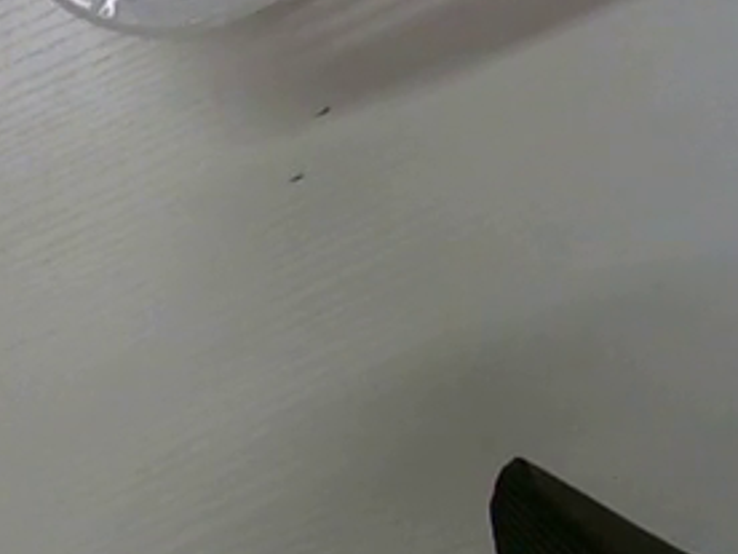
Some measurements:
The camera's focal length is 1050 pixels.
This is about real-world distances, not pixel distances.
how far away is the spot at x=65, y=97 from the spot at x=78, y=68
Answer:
roughly 0.4 in
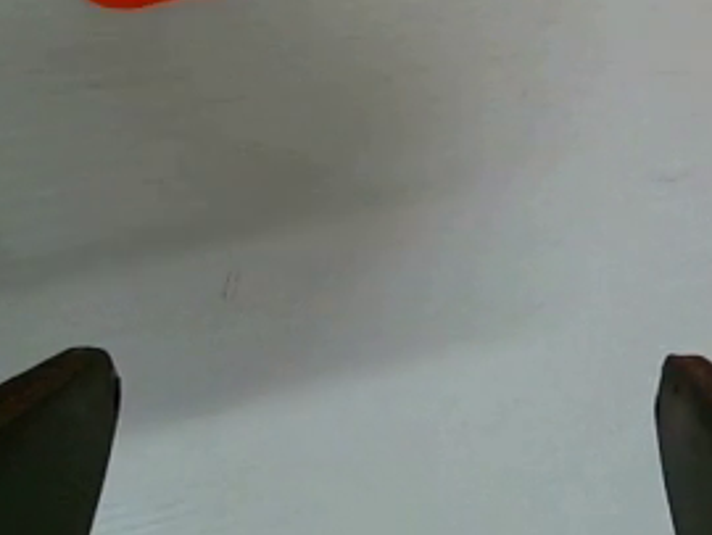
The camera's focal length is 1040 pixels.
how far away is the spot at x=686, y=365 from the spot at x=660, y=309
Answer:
roughly 5.2 in
